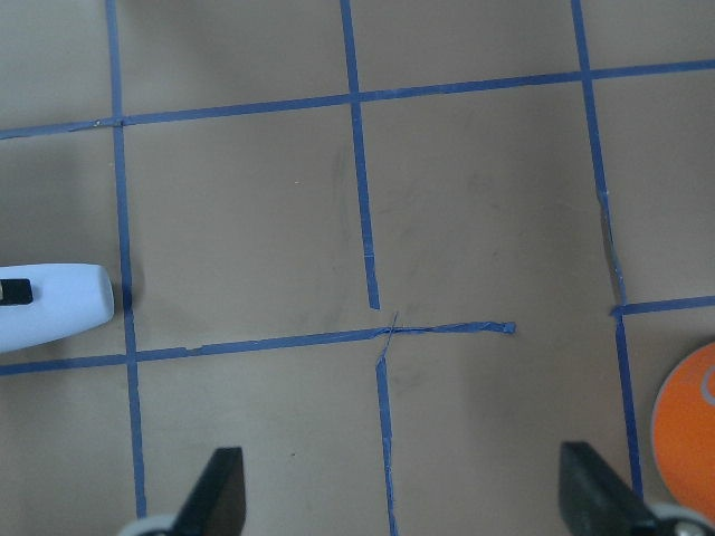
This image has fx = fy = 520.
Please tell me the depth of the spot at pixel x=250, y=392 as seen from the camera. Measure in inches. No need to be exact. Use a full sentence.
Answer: The depth of the spot at pixel x=250, y=392 is 20 inches.
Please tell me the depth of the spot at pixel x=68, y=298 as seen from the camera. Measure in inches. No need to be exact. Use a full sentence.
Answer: The depth of the spot at pixel x=68, y=298 is 18 inches.
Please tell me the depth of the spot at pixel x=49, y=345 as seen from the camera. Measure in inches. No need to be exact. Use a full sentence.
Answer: The depth of the spot at pixel x=49, y=345 is 20 inches.
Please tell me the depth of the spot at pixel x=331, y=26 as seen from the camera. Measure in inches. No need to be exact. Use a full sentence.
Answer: The depth of the spot at pixel x=331, y=26 is 21 inches.
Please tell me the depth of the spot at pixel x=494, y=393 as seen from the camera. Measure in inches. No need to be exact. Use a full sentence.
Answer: The depth of the spot at pixel x=494, y=393 is 20 inches.
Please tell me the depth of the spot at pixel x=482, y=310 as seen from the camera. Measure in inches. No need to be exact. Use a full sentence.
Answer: The depth of the spot at pixel x=482, y=310 is 20 inches.
